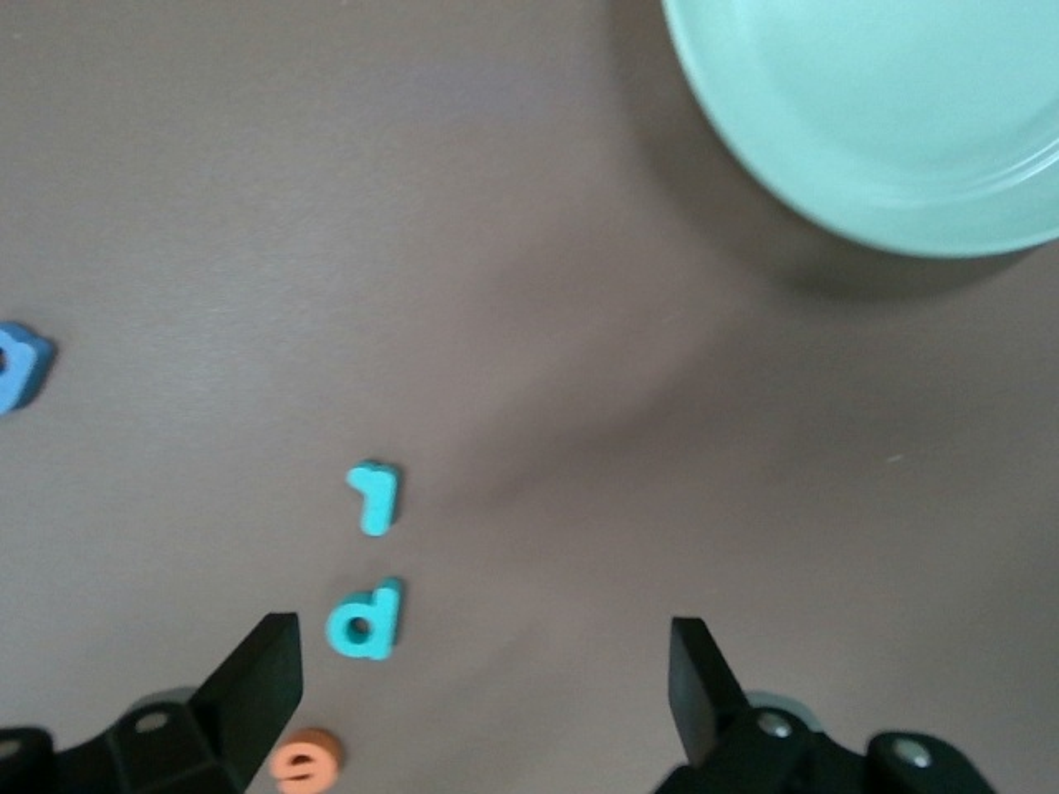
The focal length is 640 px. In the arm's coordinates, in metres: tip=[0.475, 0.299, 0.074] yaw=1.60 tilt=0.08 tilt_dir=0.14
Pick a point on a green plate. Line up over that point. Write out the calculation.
Green plate: at (899, 119)
Going straight down, the gripper lands at: (501, 513)
Gap right in the picture ≈ 0.136 m
Gap up in the picture ≈ 0.140 m
Picture right, in the arm's axes = (cos(yaw), sin(yaw)) = (cos(1.60), sin(1.60)) = (-0.029, 1.000)
Picture up, in the arm's axes = (-sin(yaw), cos(yaw)) = (-1.000, -0.029)
Move = gap right × picture right + gap up × picture up = 0.136 × (-0.029, 1.000) + 0.140 × (-1.000, -0.029) = (-0.144, 0.132) m
Goal = tip + move = (0.475, 0.299) + (-0.144, 0.132) = (0.331, 0.431) m
Length of the move = √((-0.144)² + 0.132²) = 0.195 m
Already lined up (within 0.02 m)? 0.195 ≥ 0.02, so no
